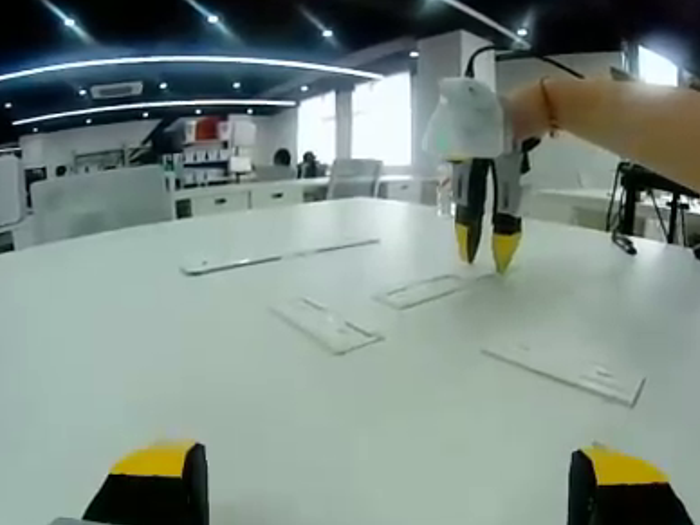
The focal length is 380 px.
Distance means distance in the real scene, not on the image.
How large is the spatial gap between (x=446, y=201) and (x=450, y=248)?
0.33 m

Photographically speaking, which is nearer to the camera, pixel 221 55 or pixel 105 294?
pixel 105 294

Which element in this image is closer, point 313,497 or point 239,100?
point 313,497

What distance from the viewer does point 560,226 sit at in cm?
75.4

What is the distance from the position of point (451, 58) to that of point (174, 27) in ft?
10.76

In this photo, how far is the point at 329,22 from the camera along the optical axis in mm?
3914

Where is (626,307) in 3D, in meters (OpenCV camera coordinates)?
(0.258, 0.042, 0.287)

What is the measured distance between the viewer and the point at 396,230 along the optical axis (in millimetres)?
691

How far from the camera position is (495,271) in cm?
42.1

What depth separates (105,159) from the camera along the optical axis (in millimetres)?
5396

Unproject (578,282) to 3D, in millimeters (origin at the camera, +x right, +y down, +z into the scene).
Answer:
(250, 21, 367)

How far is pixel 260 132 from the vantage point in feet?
19.65

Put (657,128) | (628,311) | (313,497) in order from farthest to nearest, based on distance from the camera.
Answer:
(628,311) → (657,128) → (313,497)

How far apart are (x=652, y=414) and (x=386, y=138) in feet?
18.42

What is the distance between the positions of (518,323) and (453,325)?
53mm

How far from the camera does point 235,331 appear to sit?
0.28 metres

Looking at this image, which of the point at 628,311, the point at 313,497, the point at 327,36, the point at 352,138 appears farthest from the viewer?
the point at 352,138

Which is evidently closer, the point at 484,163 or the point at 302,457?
the point at 302,457

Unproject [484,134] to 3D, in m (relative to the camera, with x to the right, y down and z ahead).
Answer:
(0.112, -0.109, 0.296)

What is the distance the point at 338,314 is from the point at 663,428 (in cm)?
24.9

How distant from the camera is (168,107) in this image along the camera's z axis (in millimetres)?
5669

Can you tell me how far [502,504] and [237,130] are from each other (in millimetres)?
6257

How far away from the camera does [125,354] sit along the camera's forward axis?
23.7 centimetres
